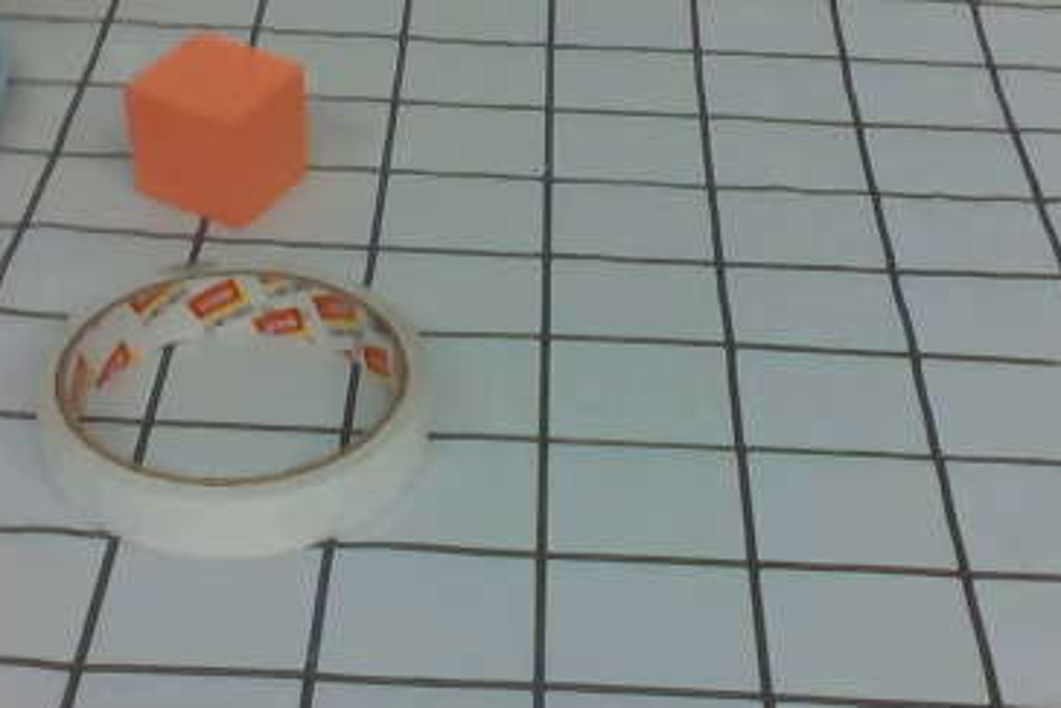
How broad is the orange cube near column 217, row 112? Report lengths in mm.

around 49 mm

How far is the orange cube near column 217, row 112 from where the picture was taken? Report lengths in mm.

around 483 mm

